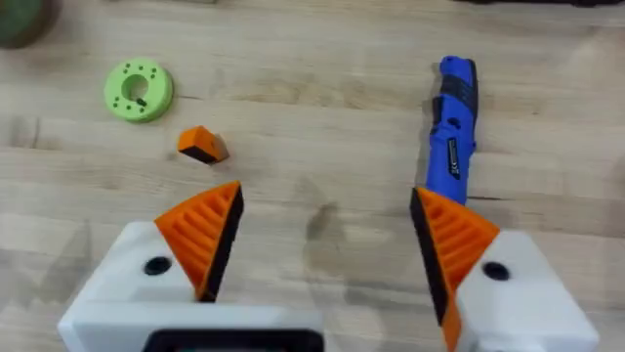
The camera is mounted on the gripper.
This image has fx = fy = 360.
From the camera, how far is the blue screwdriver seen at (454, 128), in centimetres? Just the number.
42

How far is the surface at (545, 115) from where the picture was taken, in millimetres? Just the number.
455

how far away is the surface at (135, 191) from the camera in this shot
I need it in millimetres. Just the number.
479

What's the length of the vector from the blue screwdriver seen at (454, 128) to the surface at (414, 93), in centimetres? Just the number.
8

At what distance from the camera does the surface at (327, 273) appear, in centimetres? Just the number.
44

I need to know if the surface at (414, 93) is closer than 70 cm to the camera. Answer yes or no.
Yes.

